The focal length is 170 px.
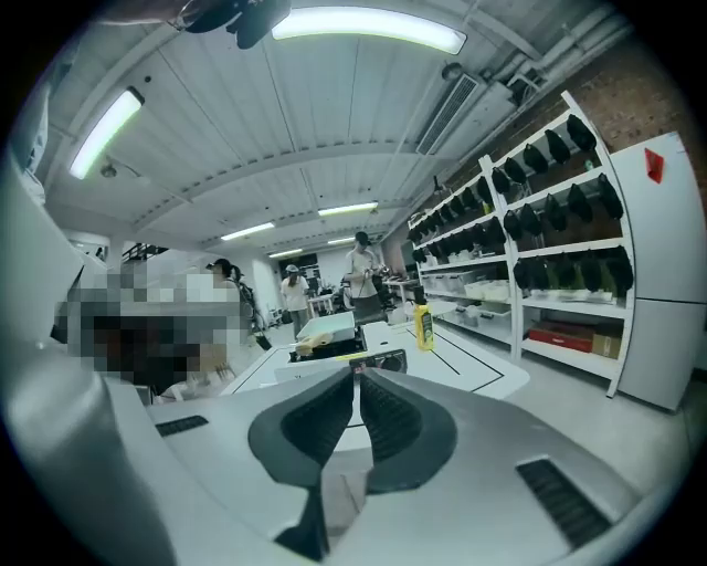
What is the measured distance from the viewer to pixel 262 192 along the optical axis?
274.7cm

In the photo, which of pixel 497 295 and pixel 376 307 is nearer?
pixel 497 295

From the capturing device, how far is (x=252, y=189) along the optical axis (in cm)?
254.4

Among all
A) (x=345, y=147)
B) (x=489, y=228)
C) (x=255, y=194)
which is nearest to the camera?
(x=489, y=228)

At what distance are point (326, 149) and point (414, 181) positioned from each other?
2345 mm

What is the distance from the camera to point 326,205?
3989 millimetres

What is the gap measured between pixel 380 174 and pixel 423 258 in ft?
6.286

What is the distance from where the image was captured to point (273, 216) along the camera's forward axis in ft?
12.704

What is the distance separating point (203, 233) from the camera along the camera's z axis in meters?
3.388

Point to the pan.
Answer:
(328, 326)

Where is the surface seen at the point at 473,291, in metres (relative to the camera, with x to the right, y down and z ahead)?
(1.387, 0.085, 1.740)

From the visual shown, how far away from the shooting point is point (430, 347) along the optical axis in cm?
50.9

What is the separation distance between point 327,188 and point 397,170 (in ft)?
4.880

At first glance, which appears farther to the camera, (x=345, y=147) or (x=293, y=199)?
(x=293, y=199)

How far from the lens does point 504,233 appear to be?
1.244m

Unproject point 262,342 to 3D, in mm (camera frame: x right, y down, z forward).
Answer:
(-1101, 680, 1747)

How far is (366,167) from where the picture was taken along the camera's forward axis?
273.5 cm

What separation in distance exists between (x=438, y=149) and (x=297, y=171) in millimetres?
2271
